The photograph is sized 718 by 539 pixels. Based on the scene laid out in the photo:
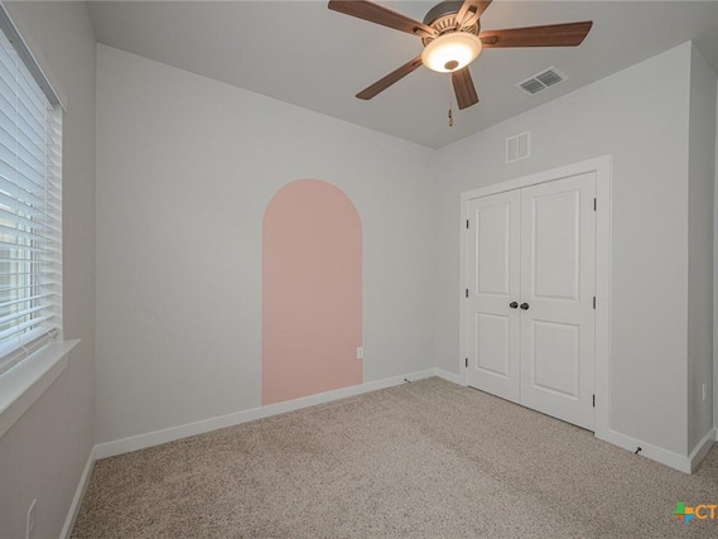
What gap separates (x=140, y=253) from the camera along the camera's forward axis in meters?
2.42

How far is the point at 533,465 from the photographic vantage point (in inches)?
82.3

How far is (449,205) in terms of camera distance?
3782mm

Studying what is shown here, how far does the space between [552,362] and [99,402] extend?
342 centimetres

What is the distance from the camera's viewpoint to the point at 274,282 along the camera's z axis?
2951 millimetres

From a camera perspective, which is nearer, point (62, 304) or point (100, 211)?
point (62, 304)

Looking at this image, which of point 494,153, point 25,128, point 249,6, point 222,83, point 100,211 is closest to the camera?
point 25,128

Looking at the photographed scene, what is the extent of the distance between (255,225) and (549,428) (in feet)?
9.54

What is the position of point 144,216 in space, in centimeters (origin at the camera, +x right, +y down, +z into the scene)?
(-151, -38, 244)

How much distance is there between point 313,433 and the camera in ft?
8.45

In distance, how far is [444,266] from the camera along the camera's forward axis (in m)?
3.83

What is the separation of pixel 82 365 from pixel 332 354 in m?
1.86

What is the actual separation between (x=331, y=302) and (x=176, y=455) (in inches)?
64.6

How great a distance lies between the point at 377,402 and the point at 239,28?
3.11 m

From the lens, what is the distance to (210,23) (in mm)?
2072

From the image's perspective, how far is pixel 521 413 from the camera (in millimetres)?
2855

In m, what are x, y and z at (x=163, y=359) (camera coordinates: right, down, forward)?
(-1.41, 0.65, 2.50)

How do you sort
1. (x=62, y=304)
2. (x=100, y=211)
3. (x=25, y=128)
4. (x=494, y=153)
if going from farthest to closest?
(x=494, y=153) > (x=100, y=211) > (x=62, y=304) > (x=25, y=128)

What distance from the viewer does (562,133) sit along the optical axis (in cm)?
270

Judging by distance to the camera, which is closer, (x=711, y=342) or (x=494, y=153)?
(x=711, y=342)

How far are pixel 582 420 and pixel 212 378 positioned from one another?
9.66 feet

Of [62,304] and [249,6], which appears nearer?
[62,304]

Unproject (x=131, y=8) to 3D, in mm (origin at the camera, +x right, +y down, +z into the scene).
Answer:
(-1287, -1490, 1969)
